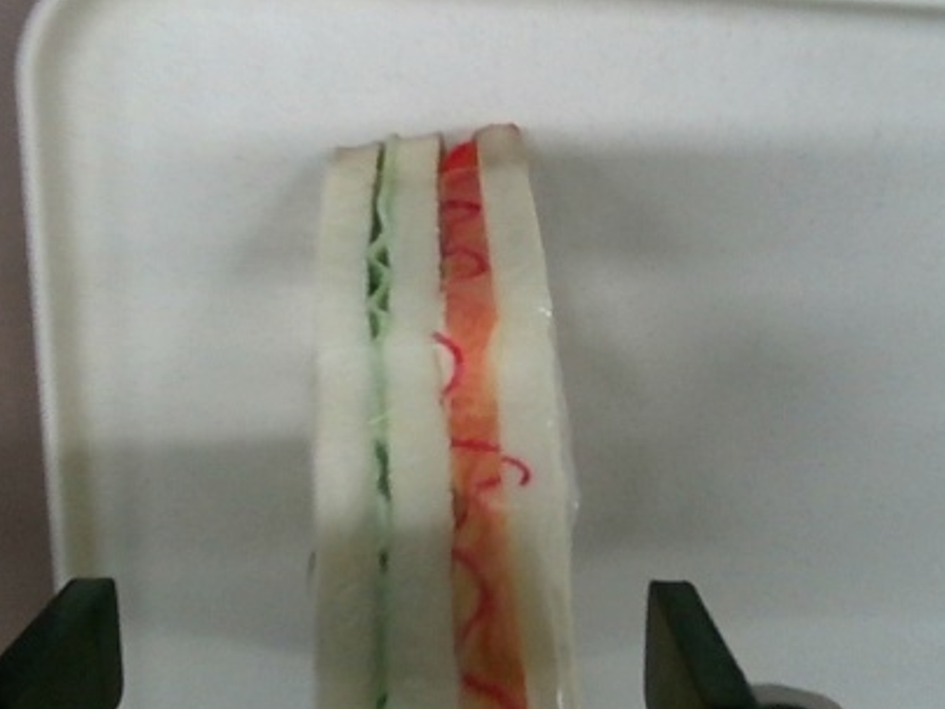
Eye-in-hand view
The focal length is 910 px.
### Should the end effector go left or right so it's aligned with the cream tray near (826, 317)?
right

### Fingertips to the sandwich near (440, 478), what's the distance? [centimetres]
2.6

### How much more must the gripper move forward for its fingers to be level with the cream tray near (826, 317)? [centimetres]
8.5

